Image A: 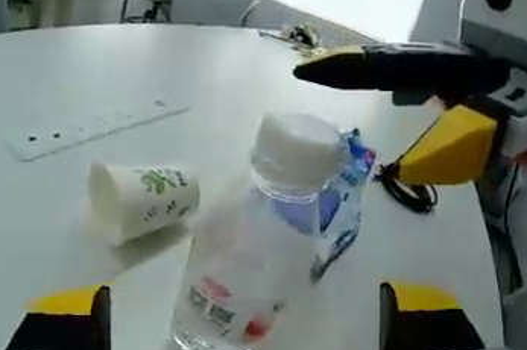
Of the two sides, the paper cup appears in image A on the left.
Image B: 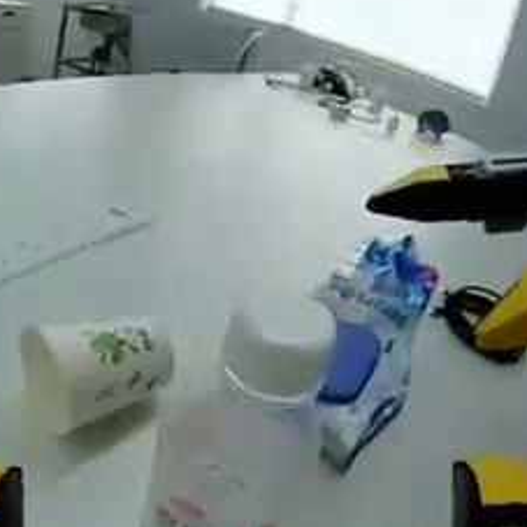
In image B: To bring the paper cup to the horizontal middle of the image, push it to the right.
